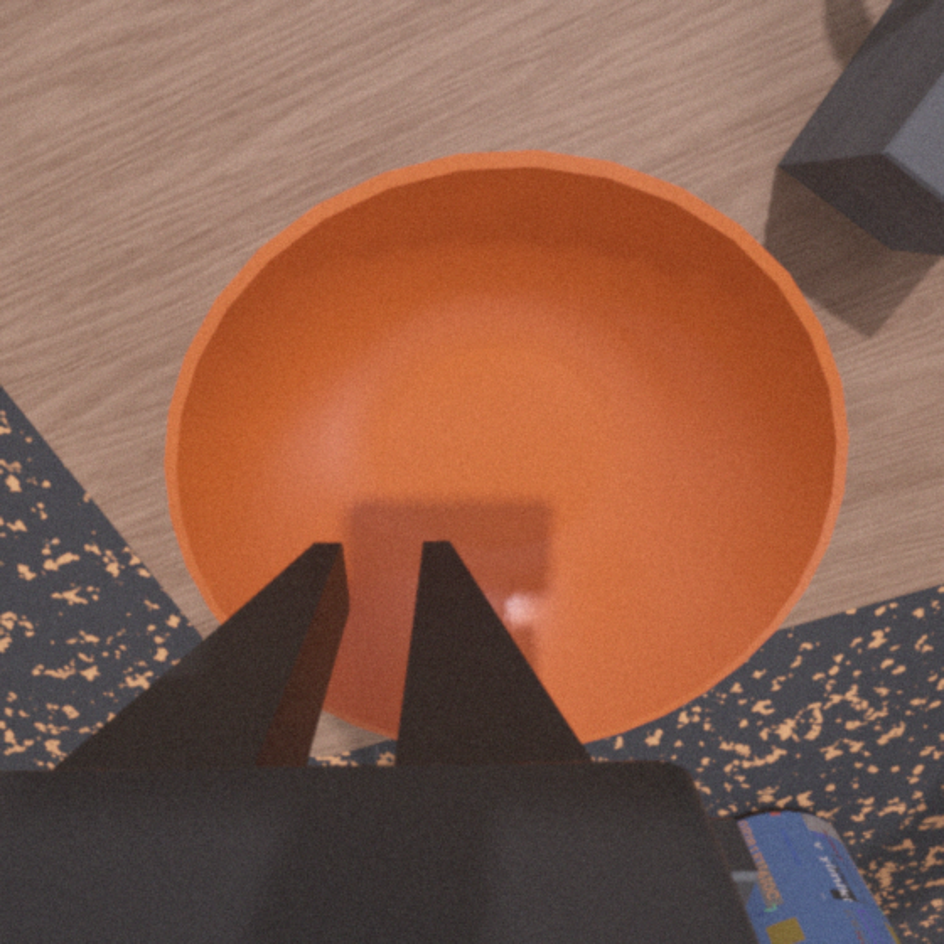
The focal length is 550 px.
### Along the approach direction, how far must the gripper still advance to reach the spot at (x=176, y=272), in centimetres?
9.1 centimetres.

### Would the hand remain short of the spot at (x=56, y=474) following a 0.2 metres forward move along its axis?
No

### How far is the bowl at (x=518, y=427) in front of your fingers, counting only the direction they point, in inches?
3.4 inches in the pointing direction.

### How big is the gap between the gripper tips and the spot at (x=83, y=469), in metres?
I estimate 0.156 metres.

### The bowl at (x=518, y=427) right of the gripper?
Yes

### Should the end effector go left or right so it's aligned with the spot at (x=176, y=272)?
Pretty sure it's left.

